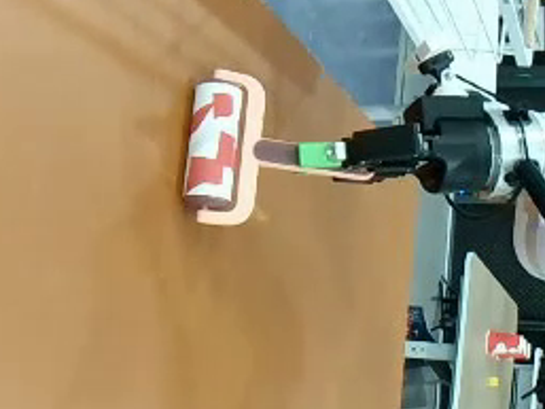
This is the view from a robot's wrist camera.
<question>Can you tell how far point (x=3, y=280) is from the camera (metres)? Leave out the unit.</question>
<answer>0.45</answer>
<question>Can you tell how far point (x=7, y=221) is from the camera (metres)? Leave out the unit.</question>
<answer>0.46</answer>
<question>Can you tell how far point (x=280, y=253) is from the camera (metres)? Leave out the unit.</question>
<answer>0.83</answer>
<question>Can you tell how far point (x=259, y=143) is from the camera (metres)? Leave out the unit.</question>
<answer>0.67</answer>
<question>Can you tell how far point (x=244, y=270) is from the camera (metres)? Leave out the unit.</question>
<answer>0.76</answer>
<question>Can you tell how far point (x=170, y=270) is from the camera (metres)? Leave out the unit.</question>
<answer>0.63</answer>
